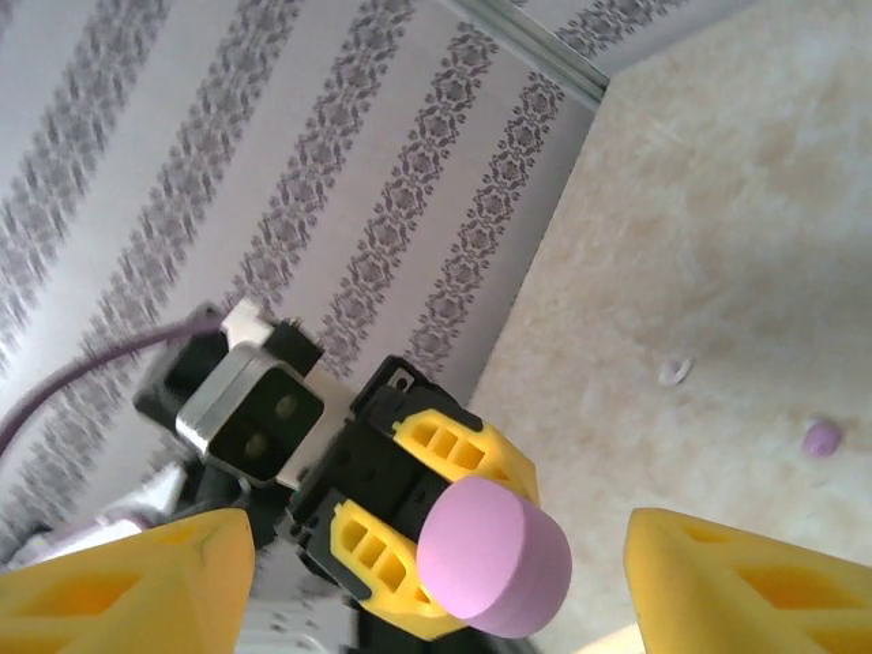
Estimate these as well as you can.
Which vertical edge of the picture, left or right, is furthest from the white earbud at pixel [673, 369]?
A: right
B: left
B
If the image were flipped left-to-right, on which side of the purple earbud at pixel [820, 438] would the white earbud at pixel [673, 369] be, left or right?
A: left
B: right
B
